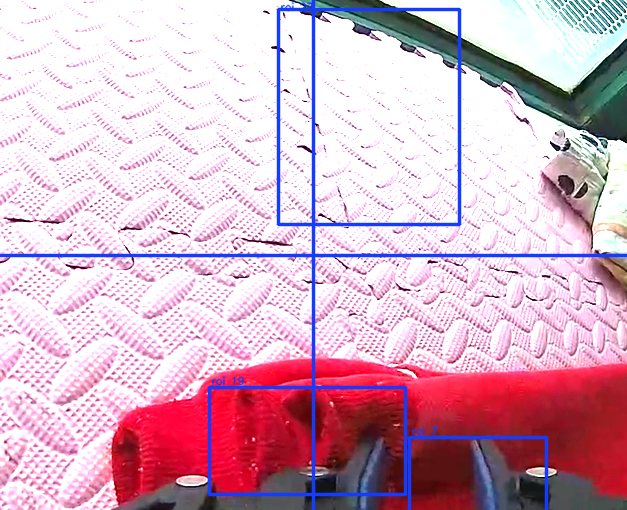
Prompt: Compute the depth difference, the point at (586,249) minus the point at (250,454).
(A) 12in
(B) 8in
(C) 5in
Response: A

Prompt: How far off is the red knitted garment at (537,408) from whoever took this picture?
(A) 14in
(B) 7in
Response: B

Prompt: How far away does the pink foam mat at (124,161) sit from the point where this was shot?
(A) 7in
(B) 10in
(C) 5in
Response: B

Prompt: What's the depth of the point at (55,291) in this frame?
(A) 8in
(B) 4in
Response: A

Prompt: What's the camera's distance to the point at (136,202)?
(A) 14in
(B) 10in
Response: B

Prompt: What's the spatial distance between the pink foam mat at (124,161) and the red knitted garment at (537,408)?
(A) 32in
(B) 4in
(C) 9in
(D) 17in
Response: C

